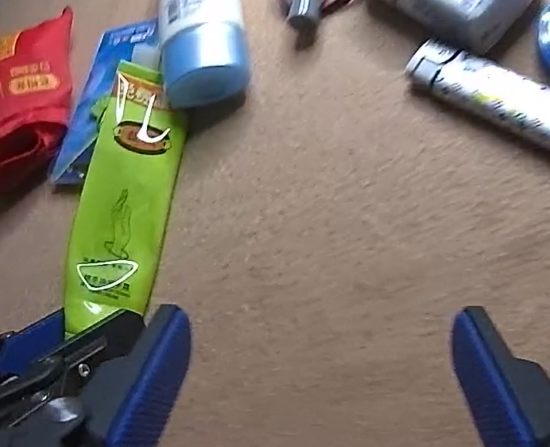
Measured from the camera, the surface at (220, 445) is 0.187 metres away.
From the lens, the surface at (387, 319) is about 0.176 metres away.
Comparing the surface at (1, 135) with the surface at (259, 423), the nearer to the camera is the surface at (259, 423).
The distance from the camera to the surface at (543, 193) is 0.164 metres.
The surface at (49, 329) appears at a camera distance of 0.208 metres.
